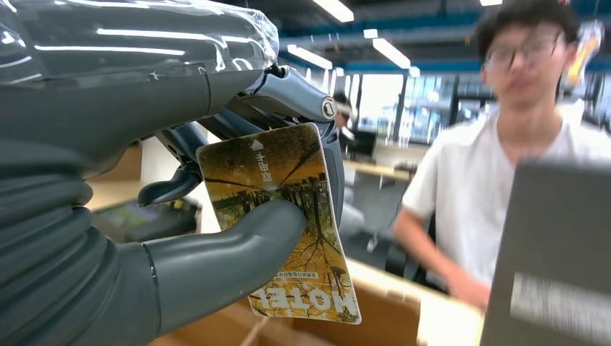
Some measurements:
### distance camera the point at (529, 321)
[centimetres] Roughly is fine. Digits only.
21

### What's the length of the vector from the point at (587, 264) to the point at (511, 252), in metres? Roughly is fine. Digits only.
0.04

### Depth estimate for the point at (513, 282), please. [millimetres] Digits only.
205

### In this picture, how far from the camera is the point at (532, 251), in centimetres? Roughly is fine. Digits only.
19

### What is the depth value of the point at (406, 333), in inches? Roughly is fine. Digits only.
7

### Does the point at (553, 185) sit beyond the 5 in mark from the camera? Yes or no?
yes

